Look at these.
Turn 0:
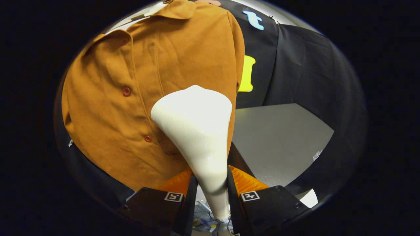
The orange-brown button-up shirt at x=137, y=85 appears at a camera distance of 114 millimetres.
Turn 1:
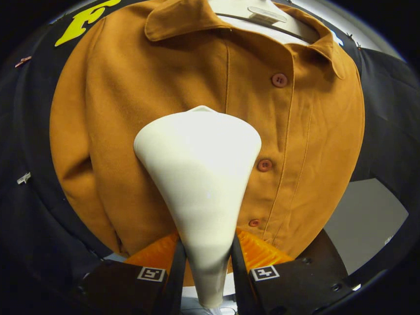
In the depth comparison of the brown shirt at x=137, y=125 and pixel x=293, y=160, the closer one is the brown shirt at x=137, y=125.
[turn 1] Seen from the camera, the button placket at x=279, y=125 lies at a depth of 131 millimetres.
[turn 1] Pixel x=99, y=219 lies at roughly 142 millimetres from the camera.
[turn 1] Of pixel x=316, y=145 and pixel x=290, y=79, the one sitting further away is pixel x=316, y=145.
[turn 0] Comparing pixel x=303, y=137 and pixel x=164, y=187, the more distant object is pixel x=303, y=137.
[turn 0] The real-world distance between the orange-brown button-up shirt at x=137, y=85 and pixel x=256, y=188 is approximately 197 millimetres.
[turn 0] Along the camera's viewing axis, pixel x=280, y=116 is 324 millimetres out.
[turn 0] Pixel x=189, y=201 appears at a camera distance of 62 millimetres.
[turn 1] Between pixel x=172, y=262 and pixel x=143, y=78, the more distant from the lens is pixel x=143, y=78.
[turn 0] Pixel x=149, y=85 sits 120 millimetres from the camera.
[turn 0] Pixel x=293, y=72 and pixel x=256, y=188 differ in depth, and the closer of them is pixel x=256, y=188.
